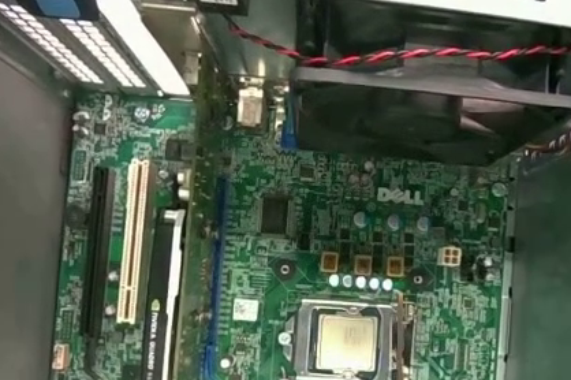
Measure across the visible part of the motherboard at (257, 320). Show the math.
True size ≈ 24.8 cm
Edges: (59, 296), (502, 351)
Apparent size = √((502 − 59)² + (351 − 296)²) = 446 px
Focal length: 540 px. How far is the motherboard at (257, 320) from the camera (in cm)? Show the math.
Depth = focal length × true size ÷ apparent size = 540 × 24.8 ÷ 446 = 30.0 cm
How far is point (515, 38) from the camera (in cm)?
16.7
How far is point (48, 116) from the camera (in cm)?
27.1
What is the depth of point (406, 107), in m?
0.192
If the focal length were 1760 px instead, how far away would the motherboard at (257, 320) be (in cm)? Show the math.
Depth = focal length × true size ÷ apparent size = 1760 × 24.8 ÷ 446 = 97.9 cm
